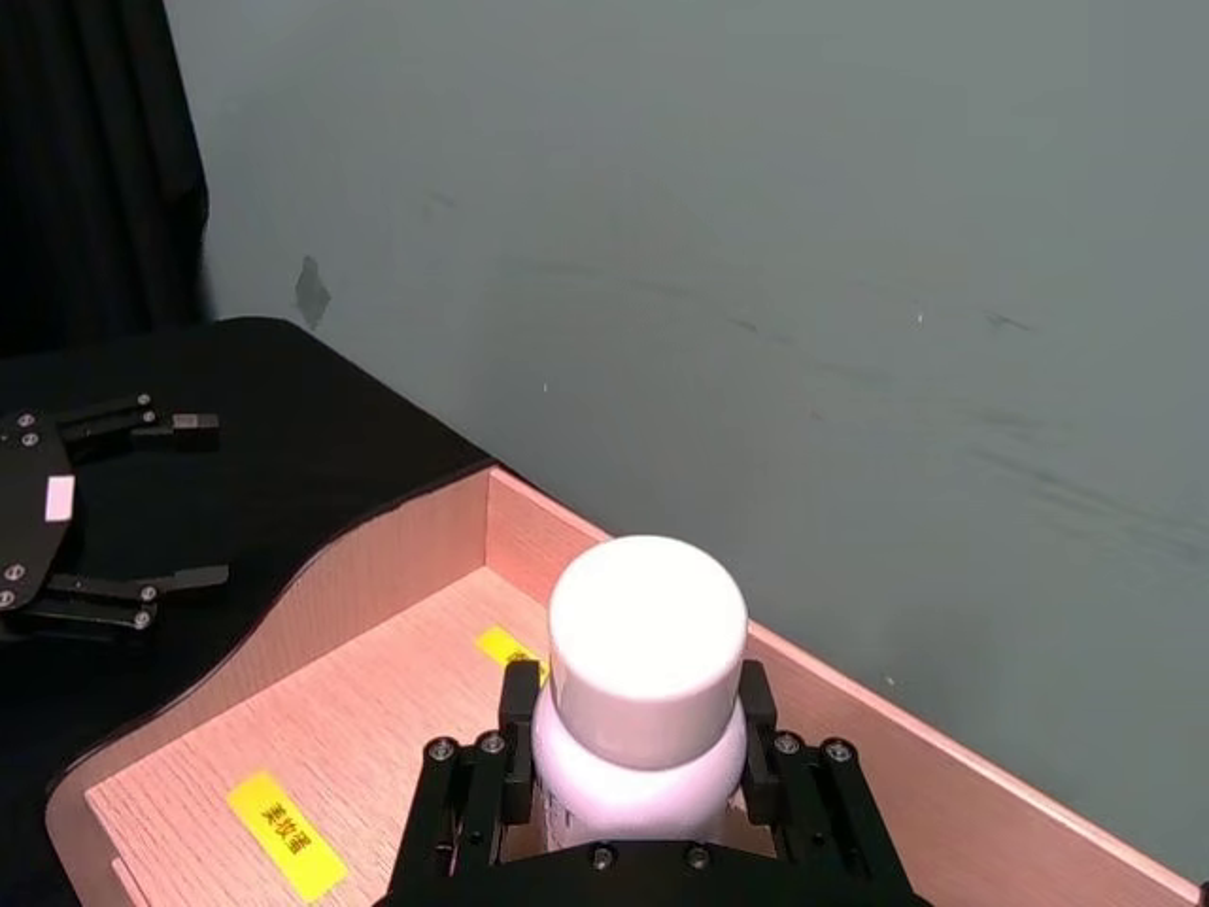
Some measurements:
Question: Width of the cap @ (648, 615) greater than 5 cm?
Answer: no

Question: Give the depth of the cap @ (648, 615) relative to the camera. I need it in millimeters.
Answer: Somewhere near 123 mm.

